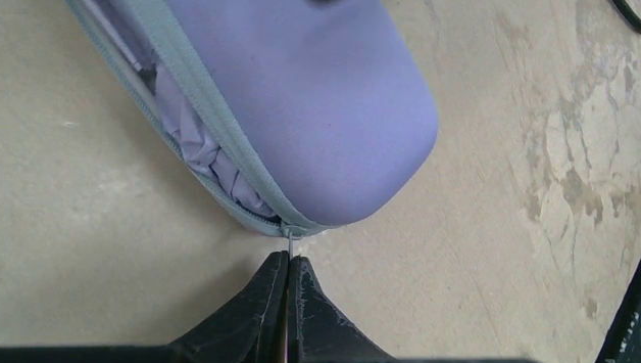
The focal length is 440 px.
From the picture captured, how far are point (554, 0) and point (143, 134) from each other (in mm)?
288

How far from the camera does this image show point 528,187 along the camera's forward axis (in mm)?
259

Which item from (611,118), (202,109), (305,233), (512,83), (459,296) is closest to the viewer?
(202,109)

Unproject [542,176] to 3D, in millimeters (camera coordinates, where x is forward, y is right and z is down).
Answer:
(268, 135, -3)

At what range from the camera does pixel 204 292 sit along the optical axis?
0.501 feet

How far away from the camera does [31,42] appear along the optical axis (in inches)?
5.33

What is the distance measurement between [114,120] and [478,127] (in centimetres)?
18.3

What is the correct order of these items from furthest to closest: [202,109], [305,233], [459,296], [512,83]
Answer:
[512,83] > [459,296] > [305,233] > [202,109]

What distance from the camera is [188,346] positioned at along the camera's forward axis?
0.07 meters

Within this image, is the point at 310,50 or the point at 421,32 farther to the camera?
the point at 421,32

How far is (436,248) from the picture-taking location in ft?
0.70

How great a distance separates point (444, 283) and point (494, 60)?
13.4 cm

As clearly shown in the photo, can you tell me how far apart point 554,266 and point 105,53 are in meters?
0.26

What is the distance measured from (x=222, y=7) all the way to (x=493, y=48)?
19.8cm

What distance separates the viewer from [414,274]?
0.20 m

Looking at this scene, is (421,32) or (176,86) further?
(421,32)

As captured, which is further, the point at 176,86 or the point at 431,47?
the point at 431,47

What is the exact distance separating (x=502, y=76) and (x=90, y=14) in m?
0.22

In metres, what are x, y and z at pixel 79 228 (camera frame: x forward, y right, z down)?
(0.135, -0.076, 0.015)

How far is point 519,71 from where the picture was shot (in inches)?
10.61

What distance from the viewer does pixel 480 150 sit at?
240 millimetres

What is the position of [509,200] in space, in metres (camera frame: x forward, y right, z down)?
(0.248, 0.106, 0.011)

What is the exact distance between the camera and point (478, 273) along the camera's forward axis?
227 millimetres
